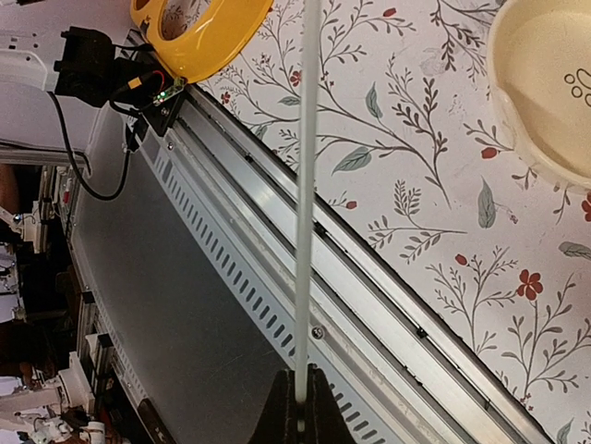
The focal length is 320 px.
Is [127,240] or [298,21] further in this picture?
[127,240]

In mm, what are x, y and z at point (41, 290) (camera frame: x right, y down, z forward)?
(-2582, 710, 2395)

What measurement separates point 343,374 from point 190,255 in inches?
8.18

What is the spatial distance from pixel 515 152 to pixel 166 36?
1.504 feet

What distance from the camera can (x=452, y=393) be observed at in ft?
0.591

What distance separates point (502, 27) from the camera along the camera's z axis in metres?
0.128

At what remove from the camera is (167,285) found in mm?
370

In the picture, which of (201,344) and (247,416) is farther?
(201,344)

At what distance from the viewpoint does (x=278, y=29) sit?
265 millimetres

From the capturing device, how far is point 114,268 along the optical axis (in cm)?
48.3

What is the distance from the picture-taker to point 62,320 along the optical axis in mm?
2470

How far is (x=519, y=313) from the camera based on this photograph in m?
0.158

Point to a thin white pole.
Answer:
(305, 185)

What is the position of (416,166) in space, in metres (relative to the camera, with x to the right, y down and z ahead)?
(0.080, -0.036, 0.199)

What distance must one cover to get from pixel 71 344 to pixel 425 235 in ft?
10.011

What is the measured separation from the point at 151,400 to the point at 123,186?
0.360 meters

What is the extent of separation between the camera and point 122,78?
33.3 cm

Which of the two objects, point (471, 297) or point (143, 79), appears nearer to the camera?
point (471, 297)
